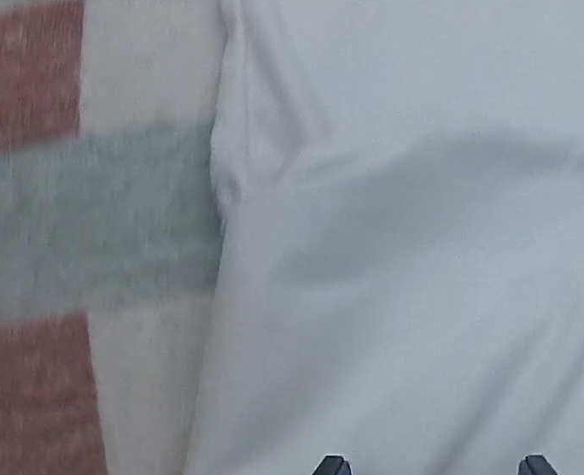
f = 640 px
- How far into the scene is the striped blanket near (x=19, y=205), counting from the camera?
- 208 millimeters
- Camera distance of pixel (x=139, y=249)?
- 207 millimeters
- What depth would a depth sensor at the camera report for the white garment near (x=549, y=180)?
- 231 millimeters
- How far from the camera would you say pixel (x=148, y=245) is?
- 208 millimeters
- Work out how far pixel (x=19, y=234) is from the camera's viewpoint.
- 205 millimeters
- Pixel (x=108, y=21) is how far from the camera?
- 238 millimeters
